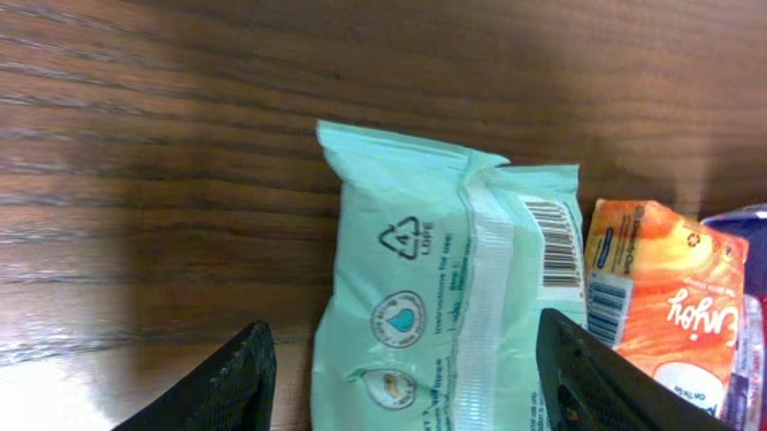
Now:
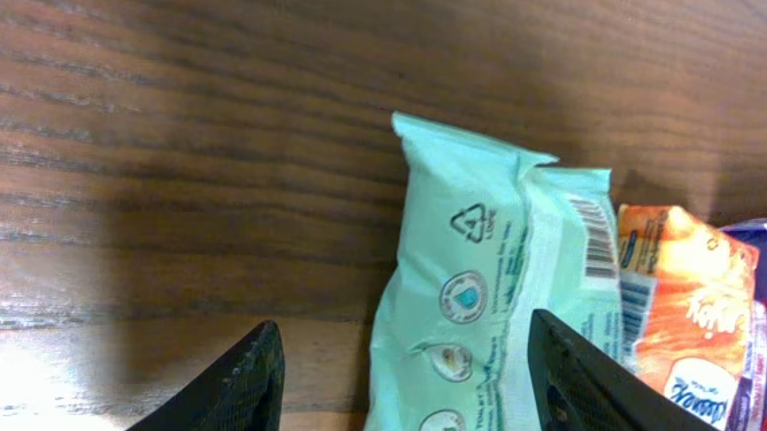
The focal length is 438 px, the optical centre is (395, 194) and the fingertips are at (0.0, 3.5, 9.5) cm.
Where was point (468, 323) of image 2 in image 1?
[405, 346]
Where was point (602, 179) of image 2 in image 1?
[571, 175]
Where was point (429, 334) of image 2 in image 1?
[364, 361]
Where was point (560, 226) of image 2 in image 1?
[511, 233]
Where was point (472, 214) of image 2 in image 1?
[404, 228]
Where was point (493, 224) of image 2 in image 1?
[430, 238]
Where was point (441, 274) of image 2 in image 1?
[373, 295]
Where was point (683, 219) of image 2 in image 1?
[660, 214]
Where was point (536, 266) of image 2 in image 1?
[483, 280]
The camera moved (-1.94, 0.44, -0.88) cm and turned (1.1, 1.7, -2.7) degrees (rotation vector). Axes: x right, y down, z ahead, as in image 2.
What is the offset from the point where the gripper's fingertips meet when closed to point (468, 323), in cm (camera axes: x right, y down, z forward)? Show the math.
In image 1: (405, 346)
Lens distortion: small
Without the rotation = (405, 346) rotated by (-1.1, -1.7, 2.7) degrees = (385, 355)
Parallax in x = 385 - 468 = -83 px
Pixels from centre = 385 - 395 = -10 px
Depth = (focal length × move right - pixels from centre × move ahead) / parallax = (438 × (-1.94) - (-10) × (-0.88)) / (-83) = (-849.72 - 8.8) / (-83) = -858.52 / (-83) = 10.3 cm
Right of the camera = (x - centre x) × depth / focal length = (468 - 395) × 10.3 / 438 = 1.7 cm
Down from the camera = (y - centre y) × depth / focal length = (323 - 194) × 10.3 / 438 = 3.0 cm
Offset = (right, down, depth) - fingertips = (1.7, 3.0, 10.3) - (0.0, 3.5, 9.5) = (1.7, -0.5, 0.8) cm
Between the fingers? maybe
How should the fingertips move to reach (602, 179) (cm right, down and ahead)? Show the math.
In image 1: (571, 175)
Lens distortion: small
Without the rotation = (571, 175) rotated by (-1.1, -1.7, 2.7) degrees = (556, 191)
Parallax in x = 556 - 602 = -46 px
Pixels from centre = 556 - 395 = 161 px
Depth = (focal length × move right - pixels from centre × move ahead) / parallax = (438 × (-1.94) - 161 × (-0.88)) / (-46) = (-849.72 - (-141.68)) / (-46) = -708.04 / (-46) = 15.4 cm
Right of the camera = (x - centre x) × depth / focal length = (602 - 395) × 15.4 / 438 = 7.3 cm
Down from the camera = (y - centre y) × depth / focal length = (179 - 194) × 15.4 / 438 = -0.5 cm
Offset = (right, down, depth) - fingertips = (7.3, -0.5, 15.4) - (0.0, 3.5, 9.5) = (7.3, -4.0, 5.9) cm
Between the fingers? no
